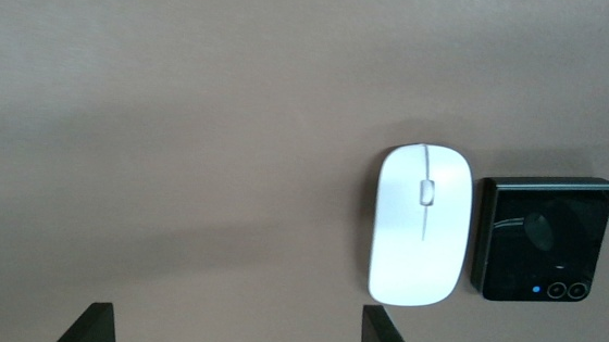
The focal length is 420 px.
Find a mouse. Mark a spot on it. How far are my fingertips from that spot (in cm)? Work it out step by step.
Where the fingertips would meet: pixel (237, 327), depth ≈ 16.4 cm
Mouse: pixel (424, 185), depth ≈ 25.3 cm
Forward = object depth - fingertip depth = 25.3 - 16.4 = 8.9 cm
Right of the fingertips ≈ 10.7 cm
Down from the fingertips ≈ -5.2 cm
Straight-line distance = sqrt(forward^2 + right^2 + down^2) = sqrt(8.9^2 + 10.7^2 + (-5.2)^2) = 14.9 cm
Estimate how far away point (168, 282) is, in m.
0.301
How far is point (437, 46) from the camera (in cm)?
24.9
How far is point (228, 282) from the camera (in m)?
0.299
